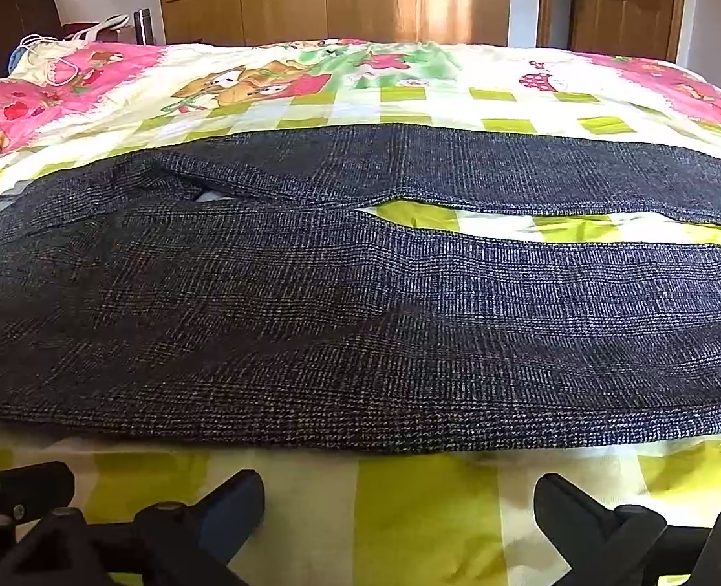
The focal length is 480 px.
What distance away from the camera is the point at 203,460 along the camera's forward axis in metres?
0.16

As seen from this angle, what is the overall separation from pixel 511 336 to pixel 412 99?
41.9 cm

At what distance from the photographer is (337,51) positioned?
0.98m

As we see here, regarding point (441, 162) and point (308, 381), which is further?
point (441, 162)

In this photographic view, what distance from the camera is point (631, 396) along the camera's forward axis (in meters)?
0.17

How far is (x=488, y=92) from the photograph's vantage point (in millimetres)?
584

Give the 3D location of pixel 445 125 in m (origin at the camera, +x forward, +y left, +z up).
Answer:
(0.475, -0.085, 0.175)

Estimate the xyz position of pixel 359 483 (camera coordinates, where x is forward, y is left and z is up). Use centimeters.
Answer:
(15.2, 0.1, -6.3)

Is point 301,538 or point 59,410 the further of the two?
point 59,410

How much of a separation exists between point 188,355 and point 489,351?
5.33 inches

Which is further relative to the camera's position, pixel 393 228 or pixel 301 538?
pixel 393 228

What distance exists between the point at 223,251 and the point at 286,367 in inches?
4.48

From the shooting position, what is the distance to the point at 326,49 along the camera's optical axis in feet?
3.28

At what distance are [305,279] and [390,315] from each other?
54mm

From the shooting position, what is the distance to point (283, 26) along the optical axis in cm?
204.6

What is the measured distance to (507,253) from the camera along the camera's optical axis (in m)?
0.28

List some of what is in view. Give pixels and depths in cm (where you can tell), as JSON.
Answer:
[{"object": "yellow-green checked cartoon sheet", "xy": [427, 538], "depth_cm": 13.9}, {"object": "pink pillow", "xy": [11, 110]}]

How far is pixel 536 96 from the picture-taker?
1.879 feet
